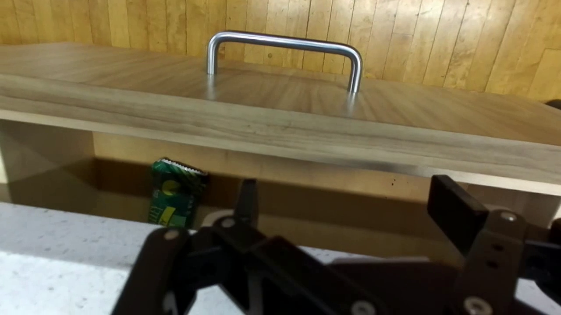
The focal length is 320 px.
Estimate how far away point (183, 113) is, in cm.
15.8
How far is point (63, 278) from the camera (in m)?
0.14
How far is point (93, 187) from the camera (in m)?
0.29
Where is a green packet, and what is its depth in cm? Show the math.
Pixel: (173, 194)
Endpoints: (152, 189), (199, 198)
Size in pixels = √((199 - 152)² + (198 - 189)²) = 48 px
Real size ≈ 4.1 cm
Depth = focal length · real size / size in pixels = 320 · 4.1 / 48 = 27.3 cm
